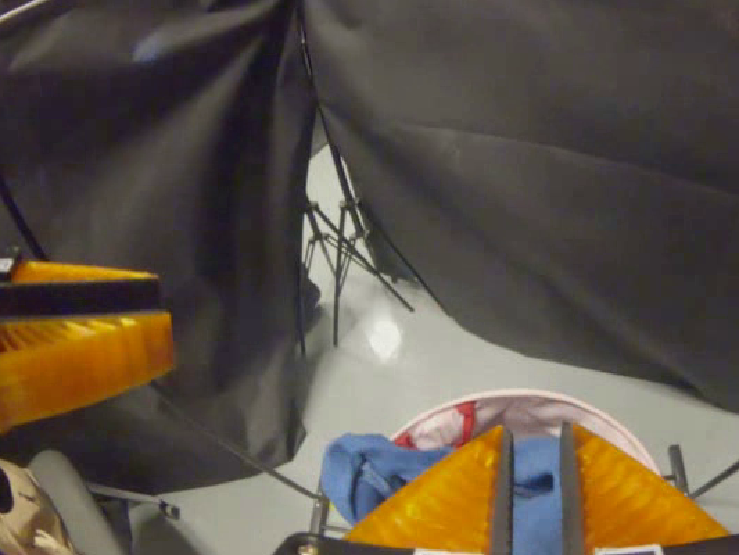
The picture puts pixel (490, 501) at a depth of 10 cm.
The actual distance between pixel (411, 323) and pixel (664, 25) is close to 97 cm.
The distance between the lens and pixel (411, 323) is 116 cm.
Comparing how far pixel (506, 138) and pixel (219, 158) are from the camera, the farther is pixel (219, 158).
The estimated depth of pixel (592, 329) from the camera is 75 cm.
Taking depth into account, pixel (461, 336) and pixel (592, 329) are 39 cm apart.
